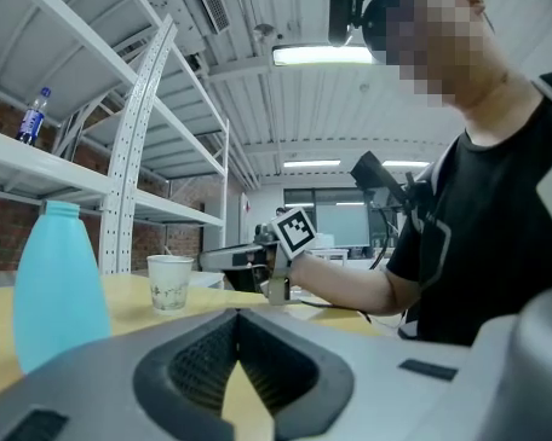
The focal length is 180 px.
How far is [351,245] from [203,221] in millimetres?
4290

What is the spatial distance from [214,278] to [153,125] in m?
1.030

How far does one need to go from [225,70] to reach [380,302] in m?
2.314

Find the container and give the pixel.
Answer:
(61,286)

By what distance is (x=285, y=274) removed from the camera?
28.0 cm

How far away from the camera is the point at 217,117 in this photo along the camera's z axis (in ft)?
4.130

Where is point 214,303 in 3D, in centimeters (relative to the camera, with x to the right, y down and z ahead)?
(-10.9, 15.6, 30.7)

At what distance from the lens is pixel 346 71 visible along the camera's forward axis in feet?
6.112

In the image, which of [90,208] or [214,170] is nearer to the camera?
[90,208]

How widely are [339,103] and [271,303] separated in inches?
118.12

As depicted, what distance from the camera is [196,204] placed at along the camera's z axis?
2.199 m

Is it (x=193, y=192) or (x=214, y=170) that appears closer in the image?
(x=214, y=170)

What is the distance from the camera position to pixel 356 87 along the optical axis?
2113mm

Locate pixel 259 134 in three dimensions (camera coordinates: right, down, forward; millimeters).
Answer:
(-266, -1602, 3210)

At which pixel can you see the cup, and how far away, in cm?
(170, 282), 22.9 cm

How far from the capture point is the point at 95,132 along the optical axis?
24.84 inches

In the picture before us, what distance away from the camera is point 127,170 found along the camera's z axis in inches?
18.07

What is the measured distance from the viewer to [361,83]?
6.705 feet

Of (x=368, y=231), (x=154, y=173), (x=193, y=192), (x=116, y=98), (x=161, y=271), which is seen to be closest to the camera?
(x=161, y=271)
